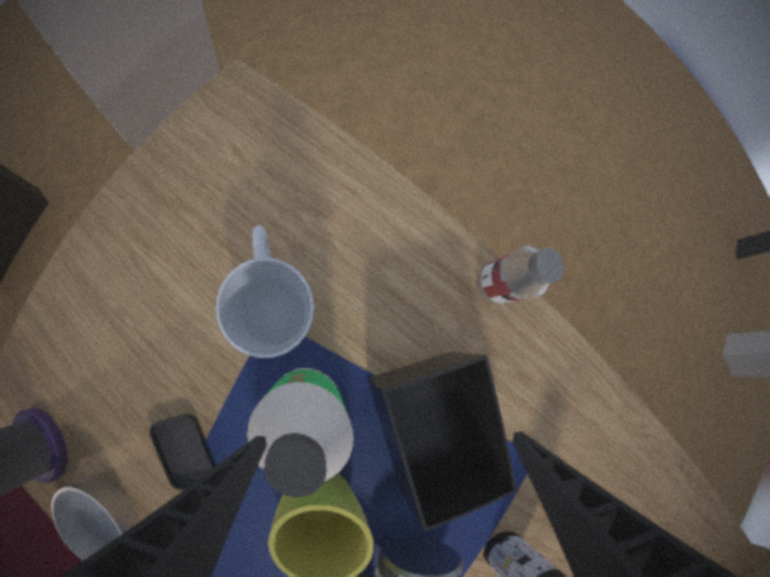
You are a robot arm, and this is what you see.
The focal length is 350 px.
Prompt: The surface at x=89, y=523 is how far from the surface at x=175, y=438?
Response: 19.3 cm

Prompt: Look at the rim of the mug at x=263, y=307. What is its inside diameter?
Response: 7.4 cm

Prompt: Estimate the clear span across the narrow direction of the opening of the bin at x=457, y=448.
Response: 8.4 cm

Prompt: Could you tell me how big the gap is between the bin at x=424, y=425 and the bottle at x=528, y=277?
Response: 6.7 cm

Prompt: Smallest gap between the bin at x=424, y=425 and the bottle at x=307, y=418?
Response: 3.0 cm

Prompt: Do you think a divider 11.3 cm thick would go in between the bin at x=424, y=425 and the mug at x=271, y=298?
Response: no

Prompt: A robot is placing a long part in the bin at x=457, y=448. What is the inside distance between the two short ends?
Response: 12.6 cm

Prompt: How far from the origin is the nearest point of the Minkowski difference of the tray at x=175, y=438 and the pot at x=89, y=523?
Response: 7.0 cm

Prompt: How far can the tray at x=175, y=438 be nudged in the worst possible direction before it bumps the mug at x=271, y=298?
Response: 10.0 cm

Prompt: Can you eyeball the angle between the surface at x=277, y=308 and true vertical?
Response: 90 degrees

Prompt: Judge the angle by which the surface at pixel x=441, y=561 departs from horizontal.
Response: 90 degrees

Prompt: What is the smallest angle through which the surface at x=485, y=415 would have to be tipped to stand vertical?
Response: 0 degrees

